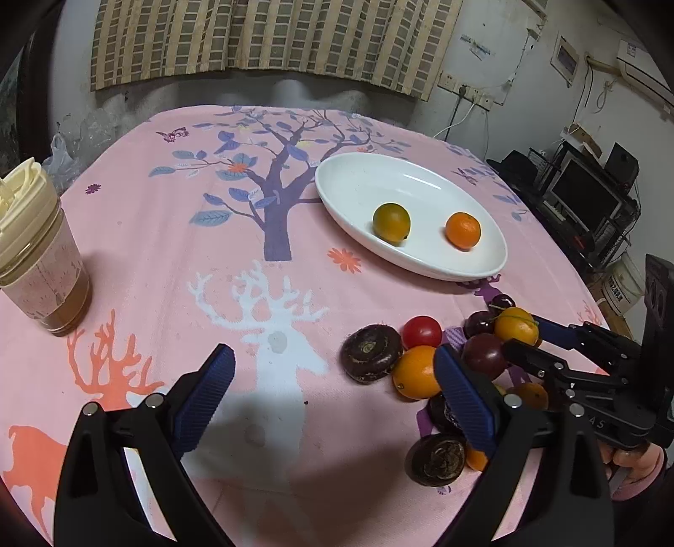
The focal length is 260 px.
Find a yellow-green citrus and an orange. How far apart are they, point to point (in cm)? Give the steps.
Yellow-green citrus: at (391, 222), depth ≈ 24.1 cm
Orange: at (462, 229), depth ≈ 26.9 cm
Gap across the image ≈ 9.4 cm
Depth gap = 26.9 - 24.1 = 2.8 cm
Total distance = sqrt(gap across the image^2 + depth gap^2) = sqrt(9.4^2 + 2.8^2) = 9.8 cm
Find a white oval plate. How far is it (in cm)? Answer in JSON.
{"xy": [346, 202], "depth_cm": 29.7}
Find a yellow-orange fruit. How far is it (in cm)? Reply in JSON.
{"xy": [516, 326], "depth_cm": 16.5}
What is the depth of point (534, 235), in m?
0.383
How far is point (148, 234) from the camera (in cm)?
20.1
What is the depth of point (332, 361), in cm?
17.1
